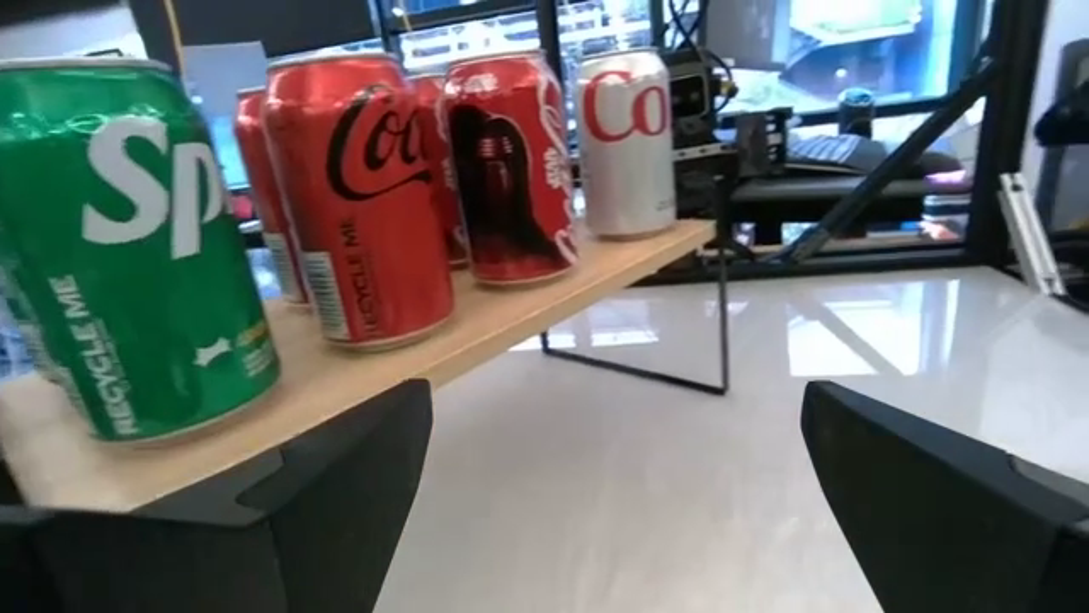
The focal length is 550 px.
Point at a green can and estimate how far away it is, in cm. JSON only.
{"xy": [123, 252], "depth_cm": 16.5}
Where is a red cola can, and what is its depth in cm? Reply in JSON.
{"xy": [269, 218], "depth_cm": 29.7}
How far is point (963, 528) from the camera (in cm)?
6.6
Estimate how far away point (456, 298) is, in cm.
30.5
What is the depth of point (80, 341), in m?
0.168
